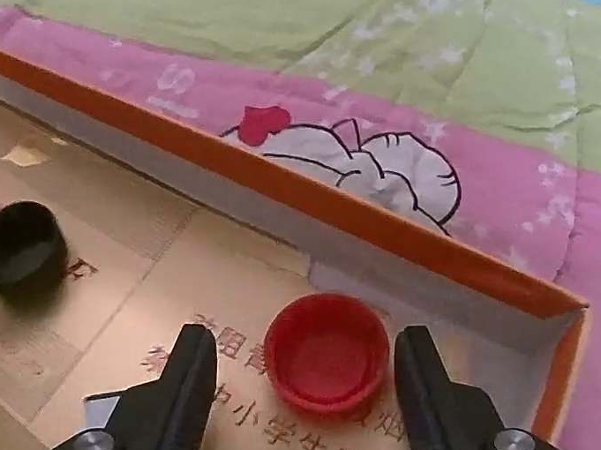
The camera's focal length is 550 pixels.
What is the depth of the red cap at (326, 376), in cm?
13.5
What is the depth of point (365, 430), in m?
0.125
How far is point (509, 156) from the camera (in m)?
0.182
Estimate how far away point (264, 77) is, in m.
0.208
